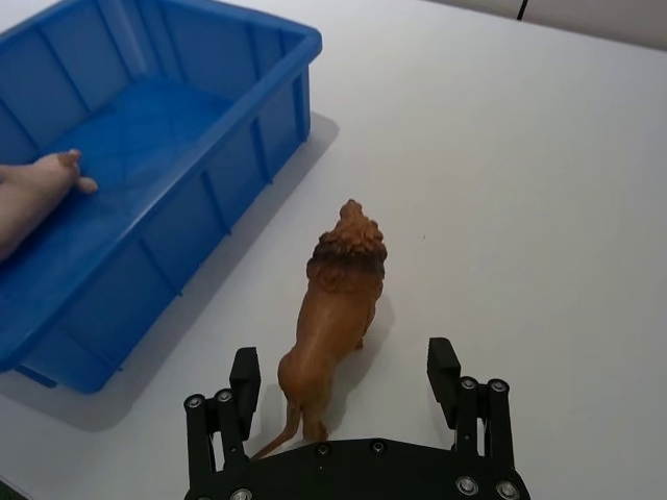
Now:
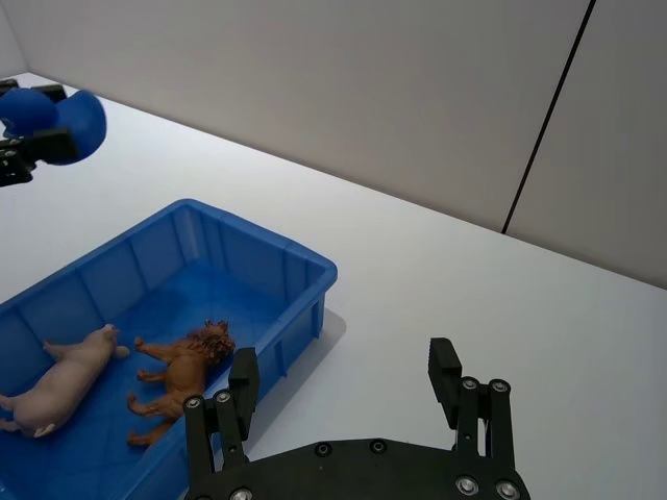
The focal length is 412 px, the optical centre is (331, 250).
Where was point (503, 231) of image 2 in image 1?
[519, 17]
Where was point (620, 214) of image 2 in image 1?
out of view
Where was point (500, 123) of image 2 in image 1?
out of view
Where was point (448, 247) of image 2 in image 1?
[454, 39]
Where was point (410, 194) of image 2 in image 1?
out of view
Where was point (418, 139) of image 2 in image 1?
out of view
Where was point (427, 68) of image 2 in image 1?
out of view
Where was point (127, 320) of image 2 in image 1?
[68, 145]
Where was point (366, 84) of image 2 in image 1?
out of view
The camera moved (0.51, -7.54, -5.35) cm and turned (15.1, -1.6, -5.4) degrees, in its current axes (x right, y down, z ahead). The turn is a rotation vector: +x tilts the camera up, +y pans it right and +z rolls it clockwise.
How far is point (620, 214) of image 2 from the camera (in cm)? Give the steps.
Match in image 1: out of view, so can't triangulate
Estimated depth ≈ 40.7 cm
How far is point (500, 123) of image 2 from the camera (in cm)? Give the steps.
Match in image 1: out of view, so can't triangulate
Estimated depth ≈ 42.4 cm
